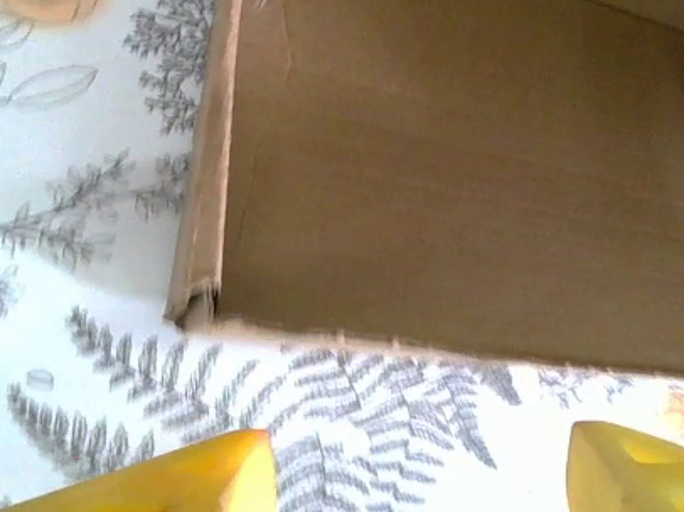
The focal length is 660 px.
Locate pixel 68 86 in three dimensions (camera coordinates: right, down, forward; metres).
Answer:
(-0.068, -0.042, 0.168)

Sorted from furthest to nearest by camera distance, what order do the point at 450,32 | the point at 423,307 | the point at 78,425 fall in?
the point at 450,32 → the point at 423,307 → the point at 78,425

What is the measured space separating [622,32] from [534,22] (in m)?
0.04

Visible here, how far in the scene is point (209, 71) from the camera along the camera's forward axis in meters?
0.15

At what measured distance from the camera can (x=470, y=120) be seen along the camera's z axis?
0.20 metres

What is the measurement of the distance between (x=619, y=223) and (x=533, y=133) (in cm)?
4.3

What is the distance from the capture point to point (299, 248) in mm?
176

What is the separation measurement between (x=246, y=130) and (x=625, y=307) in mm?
132

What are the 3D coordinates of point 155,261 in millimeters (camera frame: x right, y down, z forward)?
(-45, 1, 165)

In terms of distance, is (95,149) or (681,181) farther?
(681,181)

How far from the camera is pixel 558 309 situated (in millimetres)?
199

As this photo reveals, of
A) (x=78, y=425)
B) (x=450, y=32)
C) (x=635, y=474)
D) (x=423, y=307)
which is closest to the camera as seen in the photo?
(x=635, y=474)

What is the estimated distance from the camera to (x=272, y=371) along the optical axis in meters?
0.17

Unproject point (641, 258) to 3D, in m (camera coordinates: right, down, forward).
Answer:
(0.102, 0.001, 0.214)

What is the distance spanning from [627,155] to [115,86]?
6.58 inches

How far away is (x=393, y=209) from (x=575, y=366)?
0.07 m

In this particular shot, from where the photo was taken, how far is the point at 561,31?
22.6cm

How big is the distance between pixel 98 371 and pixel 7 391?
1.8 centimetres

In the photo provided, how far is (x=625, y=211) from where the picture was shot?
21.7cm

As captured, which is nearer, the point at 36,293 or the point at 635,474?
the point at 635,474

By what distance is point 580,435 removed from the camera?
86 millimetres

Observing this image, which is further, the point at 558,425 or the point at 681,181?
the point at 681,181

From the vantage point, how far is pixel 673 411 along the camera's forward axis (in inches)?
8.03
